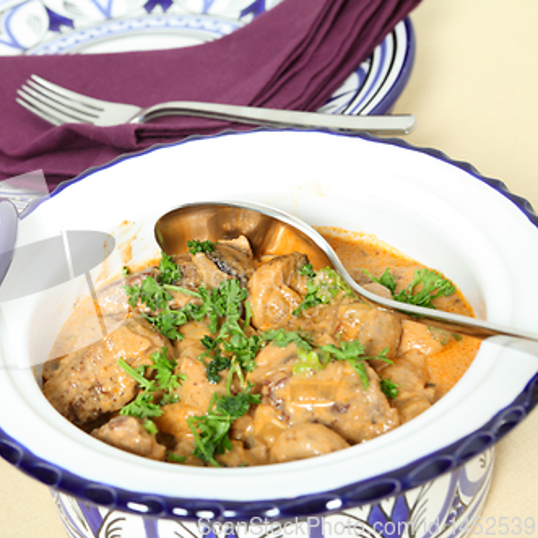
Lengthwise, the silver fork comes in at around 7.5 inches.
